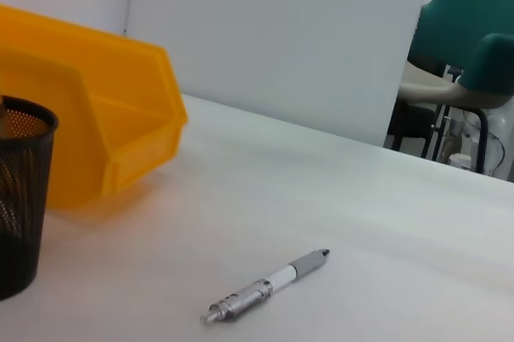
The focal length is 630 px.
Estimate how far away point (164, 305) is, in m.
0.405
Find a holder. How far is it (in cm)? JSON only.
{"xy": [0, 200], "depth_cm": 35.6}
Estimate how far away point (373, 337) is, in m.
0.420
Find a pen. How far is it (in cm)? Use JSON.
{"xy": [266, 286], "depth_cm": 43.7}
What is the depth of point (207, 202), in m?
0.567
